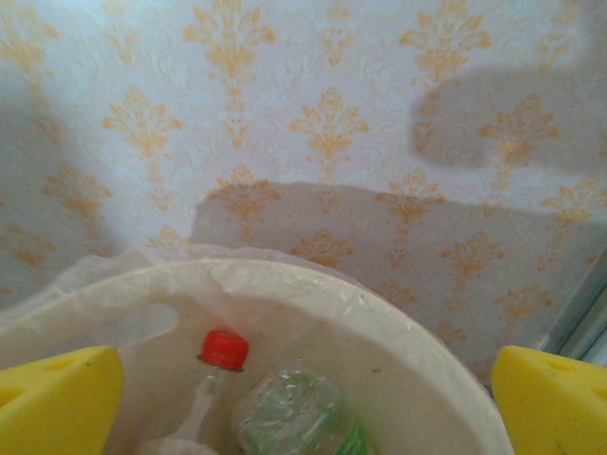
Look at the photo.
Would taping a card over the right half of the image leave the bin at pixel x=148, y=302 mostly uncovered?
yes
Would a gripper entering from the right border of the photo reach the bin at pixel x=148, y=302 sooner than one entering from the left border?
no
